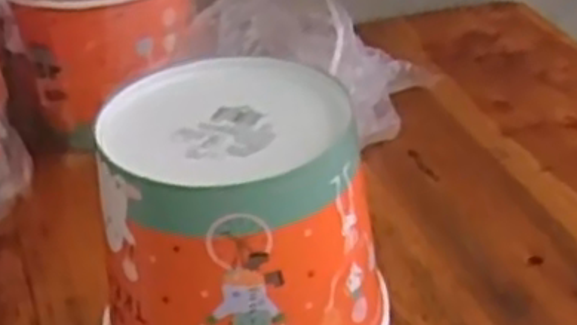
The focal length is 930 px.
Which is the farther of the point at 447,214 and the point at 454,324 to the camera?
the point at 447,214

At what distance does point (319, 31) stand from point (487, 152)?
7.10 inches

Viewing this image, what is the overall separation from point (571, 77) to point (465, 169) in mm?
193

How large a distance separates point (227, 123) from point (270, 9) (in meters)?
0.20

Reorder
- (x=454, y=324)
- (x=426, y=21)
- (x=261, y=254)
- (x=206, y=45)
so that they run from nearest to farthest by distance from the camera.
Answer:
(x=261, y=254) < (x=454, y=324) < (x=206, y=45) < (x=426, y=21)

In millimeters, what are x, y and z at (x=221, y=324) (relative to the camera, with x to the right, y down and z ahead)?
(-33, 80, 455)

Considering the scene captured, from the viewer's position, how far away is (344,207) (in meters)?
0.47

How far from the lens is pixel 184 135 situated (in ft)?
1.57

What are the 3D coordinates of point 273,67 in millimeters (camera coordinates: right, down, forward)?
(-8, -53, 523)

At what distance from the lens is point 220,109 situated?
49.7 centimetres

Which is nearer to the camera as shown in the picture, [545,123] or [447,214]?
[447,214]

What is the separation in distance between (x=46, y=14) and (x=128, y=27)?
0.197 feet

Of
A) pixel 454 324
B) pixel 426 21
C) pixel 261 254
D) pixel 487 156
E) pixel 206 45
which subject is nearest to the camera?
pixel 261 254

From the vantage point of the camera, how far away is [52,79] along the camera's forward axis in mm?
730

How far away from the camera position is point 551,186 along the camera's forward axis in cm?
69.3

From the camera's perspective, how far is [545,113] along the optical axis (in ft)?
2.58

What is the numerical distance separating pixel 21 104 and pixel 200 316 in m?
0.35

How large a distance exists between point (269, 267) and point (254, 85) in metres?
0.11

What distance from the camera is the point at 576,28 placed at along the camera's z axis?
1042 millimetres

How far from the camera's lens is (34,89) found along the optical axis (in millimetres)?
730

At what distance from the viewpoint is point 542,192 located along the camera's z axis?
0.69 metres

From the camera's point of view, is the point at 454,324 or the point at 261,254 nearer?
the point at 261,254

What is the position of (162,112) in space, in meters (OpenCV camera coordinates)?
(-0.066, -0.026, 0.494)
